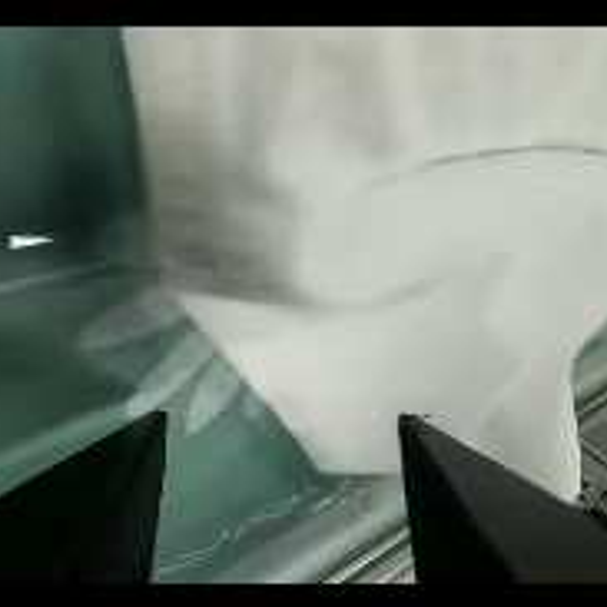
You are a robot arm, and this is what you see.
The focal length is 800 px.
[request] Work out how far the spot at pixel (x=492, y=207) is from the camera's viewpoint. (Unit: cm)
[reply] It's about 22.6 cm away.
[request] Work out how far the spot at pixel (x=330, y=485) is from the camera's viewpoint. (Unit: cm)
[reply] It's about 27.2 cm away.
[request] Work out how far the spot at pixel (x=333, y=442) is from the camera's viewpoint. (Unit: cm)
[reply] It's about 25.2 cm away.
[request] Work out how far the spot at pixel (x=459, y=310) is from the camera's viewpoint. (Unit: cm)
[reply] It's about 25.4 cm away.
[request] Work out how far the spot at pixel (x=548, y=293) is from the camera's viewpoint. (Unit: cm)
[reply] It's about 29.7 cm away.
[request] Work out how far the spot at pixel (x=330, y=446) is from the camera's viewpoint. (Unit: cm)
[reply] It's about 25.1 cm away.
